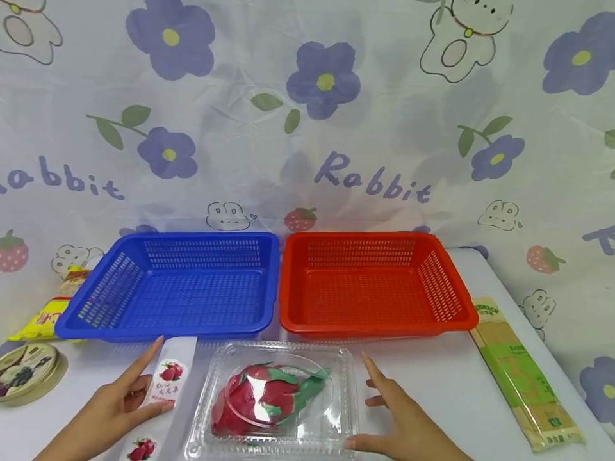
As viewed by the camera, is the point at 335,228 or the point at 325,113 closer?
the point at 325,113

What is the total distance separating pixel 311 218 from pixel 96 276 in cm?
43.3

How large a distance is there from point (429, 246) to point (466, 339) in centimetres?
22.4

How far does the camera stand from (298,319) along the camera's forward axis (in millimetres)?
615

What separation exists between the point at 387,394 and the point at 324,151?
432 millimetres

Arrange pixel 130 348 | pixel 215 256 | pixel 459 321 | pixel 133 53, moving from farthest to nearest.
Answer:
pixel 215 256 → pixel 130 348 → pixel 459 321 → pixel 133 53

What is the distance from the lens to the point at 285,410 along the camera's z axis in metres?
0.433

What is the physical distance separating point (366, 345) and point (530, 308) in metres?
0.400

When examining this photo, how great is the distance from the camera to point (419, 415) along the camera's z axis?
1.168 ft

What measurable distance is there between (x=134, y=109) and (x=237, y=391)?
510 millimetres

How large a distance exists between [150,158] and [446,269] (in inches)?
24.37

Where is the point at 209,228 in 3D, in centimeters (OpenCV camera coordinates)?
(-21.7, -0.6, 67.5)

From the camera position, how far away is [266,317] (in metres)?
0.509

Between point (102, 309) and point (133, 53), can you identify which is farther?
point (102, 309)

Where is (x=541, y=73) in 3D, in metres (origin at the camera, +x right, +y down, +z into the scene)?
(0.383, -0.285, 0.464)

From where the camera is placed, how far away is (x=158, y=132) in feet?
1.725

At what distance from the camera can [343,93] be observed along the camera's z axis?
47.1cm

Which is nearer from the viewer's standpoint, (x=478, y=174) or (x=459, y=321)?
(x=459, y=321)

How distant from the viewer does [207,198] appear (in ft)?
2.025

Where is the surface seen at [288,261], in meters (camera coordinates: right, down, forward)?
(-0.039, 0.070, 0.607)

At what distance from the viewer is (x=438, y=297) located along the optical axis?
603 mm

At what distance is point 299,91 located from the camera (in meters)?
0.472

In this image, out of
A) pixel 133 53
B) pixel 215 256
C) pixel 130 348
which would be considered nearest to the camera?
pixel 133 53
